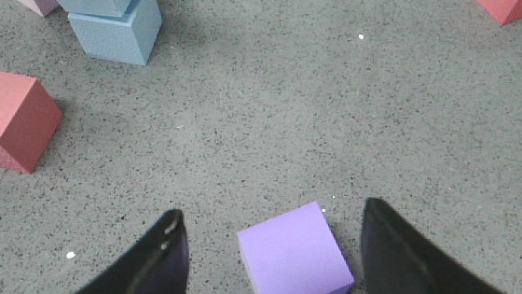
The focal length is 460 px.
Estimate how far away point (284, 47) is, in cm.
48.0
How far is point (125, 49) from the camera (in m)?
0.44
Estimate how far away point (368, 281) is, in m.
0.11
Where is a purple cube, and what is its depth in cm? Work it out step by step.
Position in the image: (295, 263)
Opposite edges: (251, 282), (337, 246)
Size in the image = sqrt((337 - 251)^2 + (282 - 246)^2) = 93 px
Actual size ≈ 6.2 cm
Distance from the camera = focal length * actual size / size in the image = 460 * 6.2 / 93 = 30.7 cm
